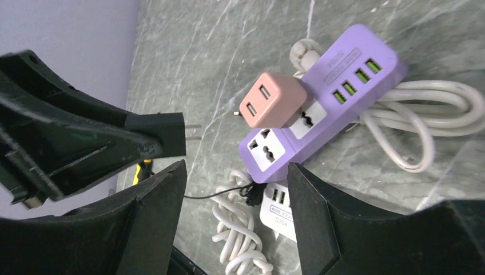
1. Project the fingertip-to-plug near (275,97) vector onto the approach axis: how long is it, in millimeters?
50 mm
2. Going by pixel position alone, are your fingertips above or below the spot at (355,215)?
above
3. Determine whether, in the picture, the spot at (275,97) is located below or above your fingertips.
above
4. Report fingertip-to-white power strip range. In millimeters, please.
133 mm
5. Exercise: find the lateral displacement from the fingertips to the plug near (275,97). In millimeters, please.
25 mm right
